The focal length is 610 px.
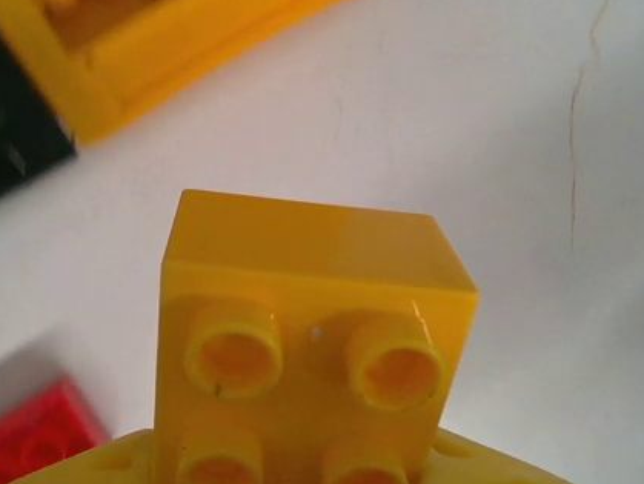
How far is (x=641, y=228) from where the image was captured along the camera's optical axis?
259 mm

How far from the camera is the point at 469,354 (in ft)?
0.790

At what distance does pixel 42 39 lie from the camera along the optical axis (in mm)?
139

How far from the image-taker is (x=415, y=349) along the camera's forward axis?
0.209 ft

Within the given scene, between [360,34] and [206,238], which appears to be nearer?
[206,238]

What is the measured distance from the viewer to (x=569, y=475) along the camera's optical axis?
256 mm

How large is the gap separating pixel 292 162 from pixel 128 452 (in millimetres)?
149

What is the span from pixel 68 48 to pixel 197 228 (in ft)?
0.346

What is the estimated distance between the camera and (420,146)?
23.0 cm

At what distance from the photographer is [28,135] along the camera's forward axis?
15.5 centimetres

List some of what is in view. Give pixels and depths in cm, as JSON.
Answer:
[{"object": "yellow bin", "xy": [212, 45], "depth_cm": 17.5}, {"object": "table", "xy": [574, 69], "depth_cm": 24.7}, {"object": "yellow lego", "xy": [312, 331], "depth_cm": 6.5}]

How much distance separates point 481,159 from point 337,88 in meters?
0.063

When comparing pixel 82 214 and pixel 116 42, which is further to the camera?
pixel 82 214

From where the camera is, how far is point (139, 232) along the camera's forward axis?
20.4 cm

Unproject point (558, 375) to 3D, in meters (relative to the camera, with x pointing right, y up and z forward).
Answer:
(0.095, -0.054, 0.252)

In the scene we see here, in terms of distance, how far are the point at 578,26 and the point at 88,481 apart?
24.5 cm

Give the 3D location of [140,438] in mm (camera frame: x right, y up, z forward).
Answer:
(-26, -28, 84)

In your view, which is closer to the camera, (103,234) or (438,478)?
(438,478)
